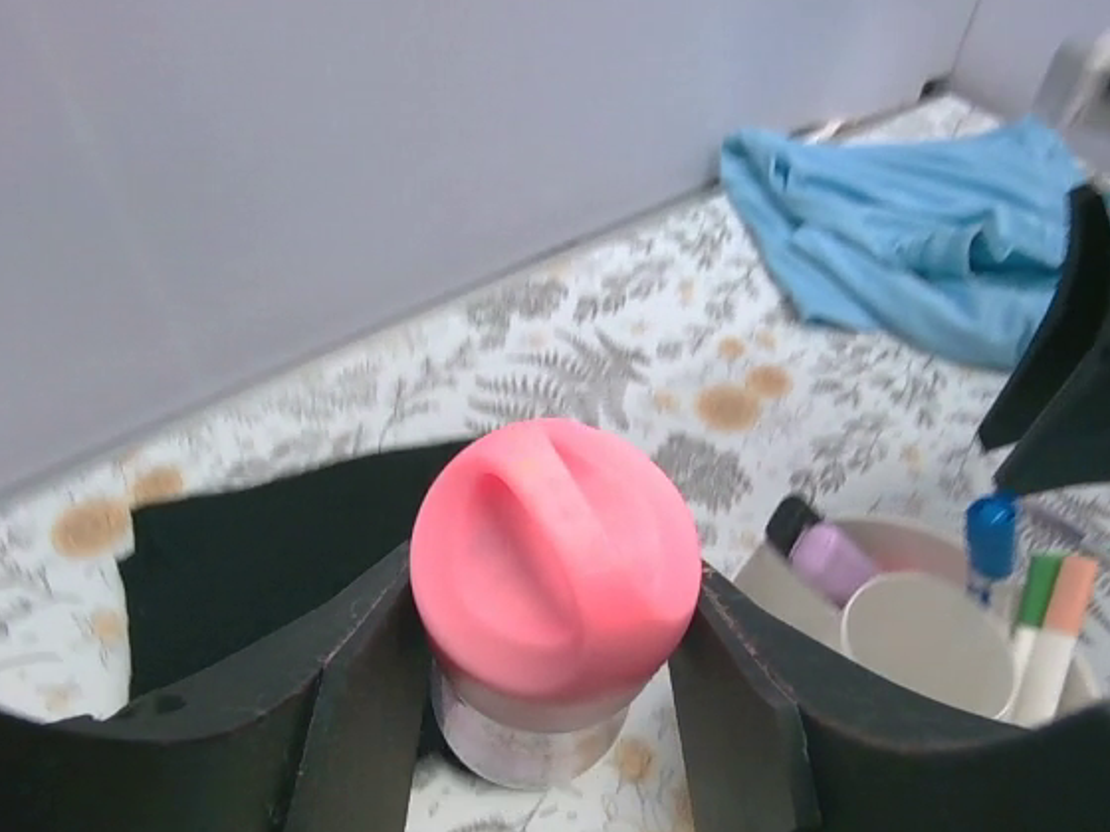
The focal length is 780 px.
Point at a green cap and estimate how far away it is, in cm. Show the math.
Pixel: (1043, 565)
Endpoints: (1025, 624), (1049, 553)
Span in pixels = √((1049 - 1025)² + (624 - 553)²) = 75 px
Real span ≈ 3.0 cm
Depth = focal length × real span / span in pixels = 780 × 3.0 / 75 = 31.2 cm
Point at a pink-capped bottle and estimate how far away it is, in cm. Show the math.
Pixel: (555, 565)
Endpoints: (417, 519), (653, 673)
Span in pixels = √((653 - 417)² + (673 - 519)²) = 282 px
Real span ≈ 4.0 cm
Depth = focal length × real span / span in pixels = 780 × 4.0 / 282 = 11.1 cm
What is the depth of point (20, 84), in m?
0.347
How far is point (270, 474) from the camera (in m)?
0.460
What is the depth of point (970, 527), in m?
0.267
